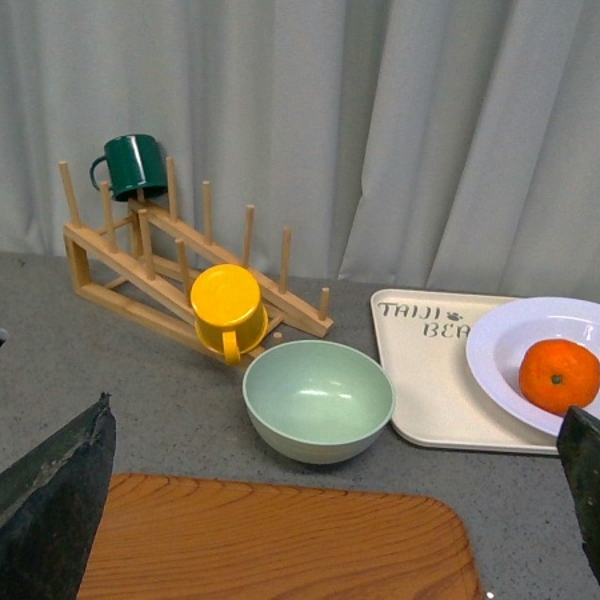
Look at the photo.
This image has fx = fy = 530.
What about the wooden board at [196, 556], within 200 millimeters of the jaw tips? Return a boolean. false
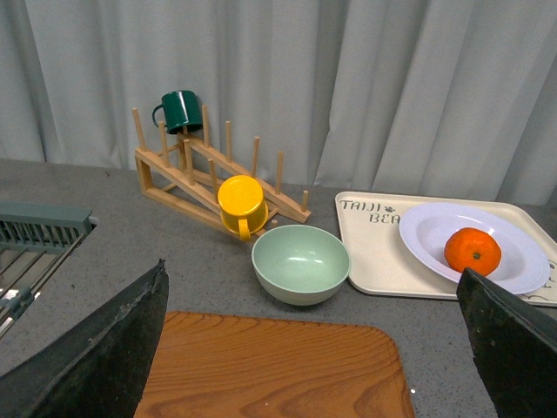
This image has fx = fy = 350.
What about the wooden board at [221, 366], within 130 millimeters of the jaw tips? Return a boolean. false
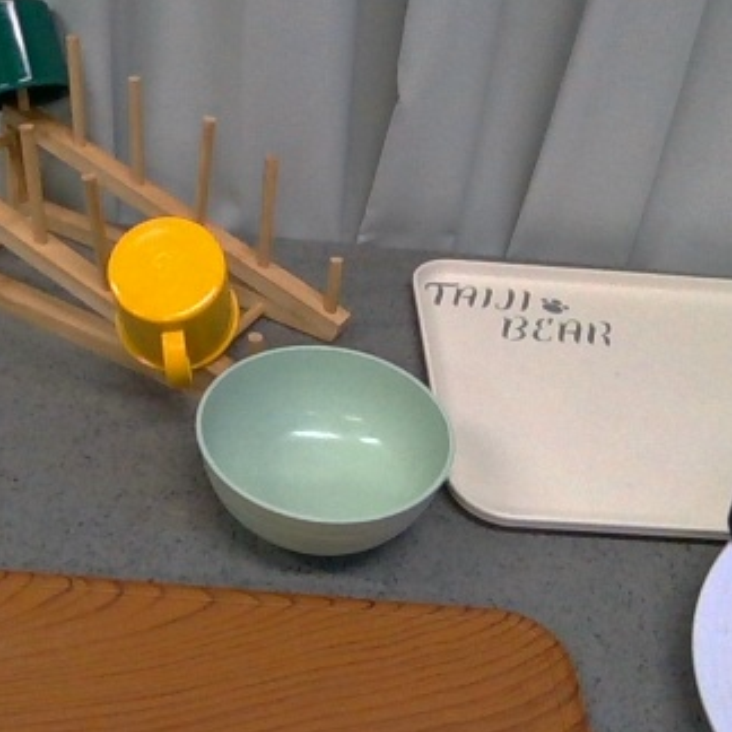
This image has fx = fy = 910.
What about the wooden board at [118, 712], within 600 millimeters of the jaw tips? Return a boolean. true
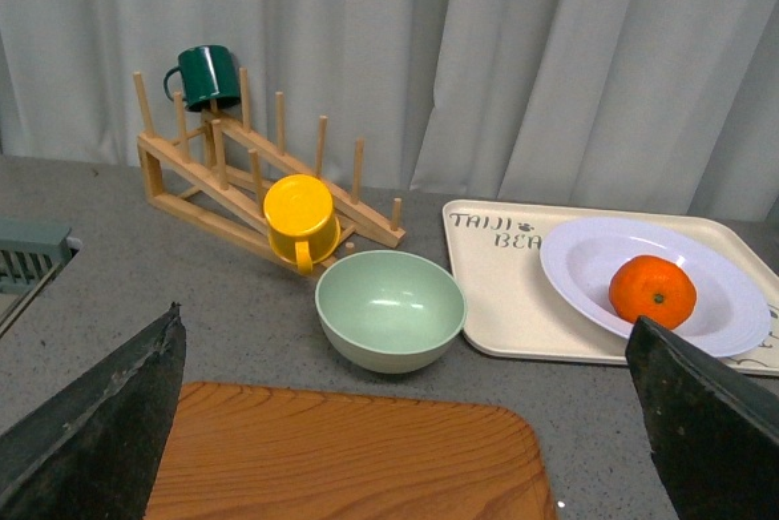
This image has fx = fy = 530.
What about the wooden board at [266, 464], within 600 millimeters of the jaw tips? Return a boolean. true
